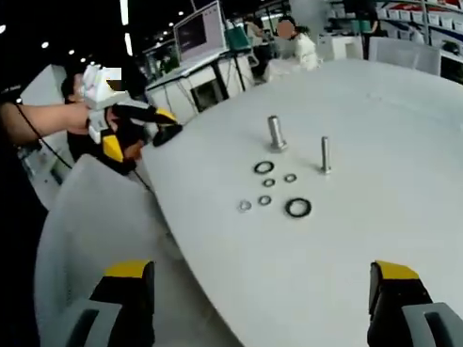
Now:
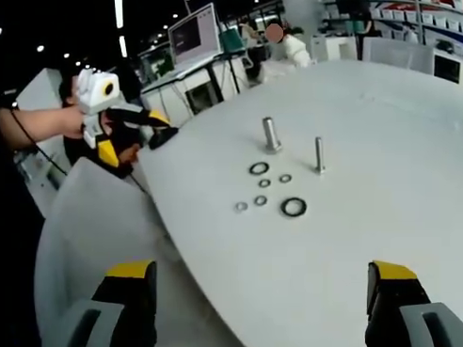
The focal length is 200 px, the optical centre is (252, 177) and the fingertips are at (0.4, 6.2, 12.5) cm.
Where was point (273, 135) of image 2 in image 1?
[278, 134]
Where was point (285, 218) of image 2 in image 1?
[289, 218]
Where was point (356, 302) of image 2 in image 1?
[358, 303]
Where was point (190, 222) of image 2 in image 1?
[192, 220]
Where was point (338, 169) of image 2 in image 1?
[343, 170]
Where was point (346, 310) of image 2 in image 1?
[349, 315]
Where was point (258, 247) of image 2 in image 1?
[260, 248]
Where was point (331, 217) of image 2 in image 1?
[336, 218]
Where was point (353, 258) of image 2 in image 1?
[356, 259]
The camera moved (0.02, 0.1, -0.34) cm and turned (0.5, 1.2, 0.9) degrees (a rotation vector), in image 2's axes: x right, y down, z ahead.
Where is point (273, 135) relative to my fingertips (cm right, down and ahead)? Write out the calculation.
Same point in image 1: (278, 134)
Lens distortion: small
Corrected for the turn = (278, 134) rotated by (-0.5, -1.2, -0.9) degrees = (273, 136)
Shift in y = 136 − 135 = 1 px, too small to triangulate
Estimated depth ≈ 34.2 cm
Right of the camera = (x − centre x) × depth / focal length = (273 − 252) × 34.2 / 200 = 3.6 cm
Down from the camera = (y − centre y) × depth / focal length = (135 − 177) × 34.2 / 200 = -7.2 cm
Offset = (right, down, depth) − fingertips = (3.6, -7.2, 34.2) − (0.4, 6.2, 12.5) = (3.2, -13.4, 21.7) cm
Between the fingers? no
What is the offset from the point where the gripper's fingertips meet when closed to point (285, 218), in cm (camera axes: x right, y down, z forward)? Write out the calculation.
Same point in image 1: (289, 218)
Lens distortion: small
Corrected for the turn = (289, 218) rotated by (-0.5, -1.2, -0.9) degrees = (285, 219)
Shift in y = 219 − 218 = 1 px, too small to triangulate
Estimated depth ≈ 24.9 cm
Right of the camera = (x − centre x) × depth / focal length = (285 − 252) × 24.9 / 200 = 4.1 cm
Down from the camera = (y − centre y) × depth / focal length = (218 − 177) × 24.9 / 200 = 5.1 cm
Offset = (right, down, depth) − fingertips = (4.1, 5.1, 24.9) − (0.4, 6.2, 12.5) = (3.7, -1.1, 12.4) cm
Between the fingers? no
